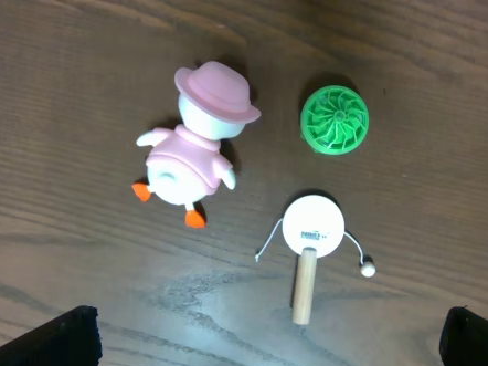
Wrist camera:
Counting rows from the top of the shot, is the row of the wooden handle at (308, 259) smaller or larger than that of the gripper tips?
Smaller
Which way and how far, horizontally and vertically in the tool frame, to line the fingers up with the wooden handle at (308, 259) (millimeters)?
34 millimeters to the right, 95 millimeters down
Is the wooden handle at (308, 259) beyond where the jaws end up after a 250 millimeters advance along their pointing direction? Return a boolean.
False
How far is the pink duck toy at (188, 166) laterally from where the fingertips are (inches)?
2.1 inches to the left
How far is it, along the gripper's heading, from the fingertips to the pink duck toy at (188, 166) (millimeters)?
About 160 millimeters
